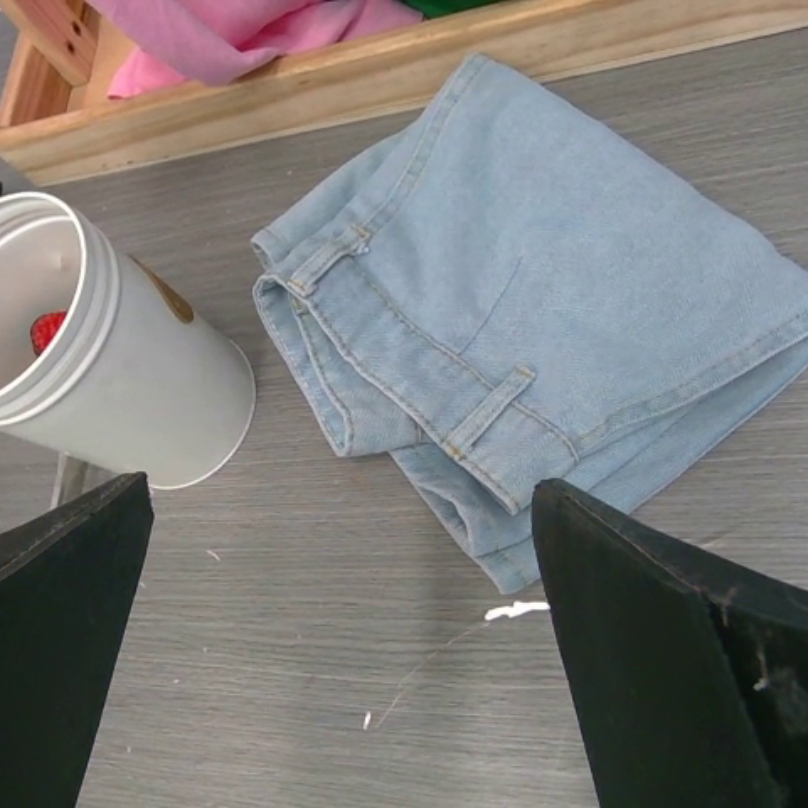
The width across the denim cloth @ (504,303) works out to 22.1 cm.
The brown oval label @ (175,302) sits 33.5 cm from the camera.
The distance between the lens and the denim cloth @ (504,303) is 35.3 cm.
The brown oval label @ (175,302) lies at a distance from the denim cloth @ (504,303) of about 17.1 cm.
